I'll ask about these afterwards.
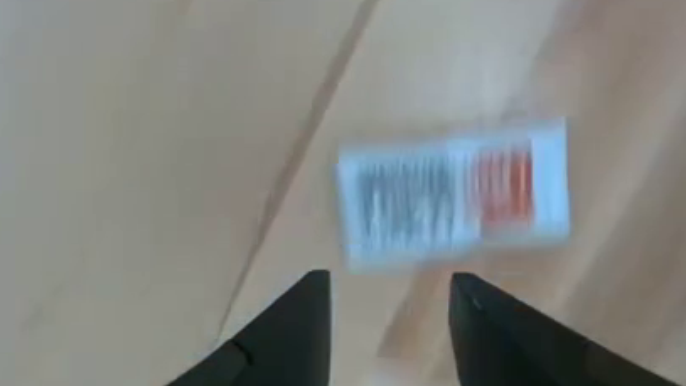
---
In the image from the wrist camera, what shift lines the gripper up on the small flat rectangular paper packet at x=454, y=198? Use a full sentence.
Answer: Lining up the fingers on the small flat rectangular paper packet at x=454, y=198 means moving them 21 millimetres to the right and 3 millimetres up.
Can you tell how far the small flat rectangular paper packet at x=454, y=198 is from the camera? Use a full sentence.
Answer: Measured from the camera, the small flat rectangular paper packet at x=454, y=198 is 152 millimetres away.
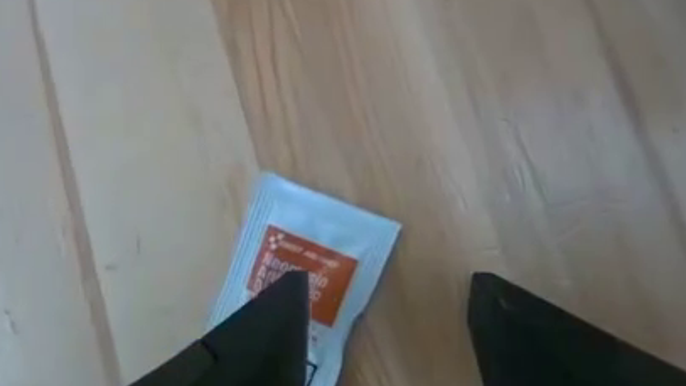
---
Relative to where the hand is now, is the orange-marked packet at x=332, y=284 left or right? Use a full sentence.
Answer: To line up with the orange-marked packet at x=332, y=284, the gripper must shift left.
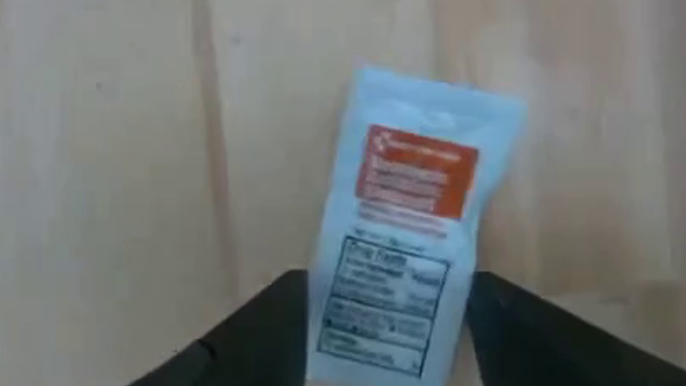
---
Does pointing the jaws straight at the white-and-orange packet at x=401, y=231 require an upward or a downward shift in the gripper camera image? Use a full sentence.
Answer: Judging by the wrist camera, the tool tip reaches alignment with the white-and-orange packet at x=401, y=231 by moving up.
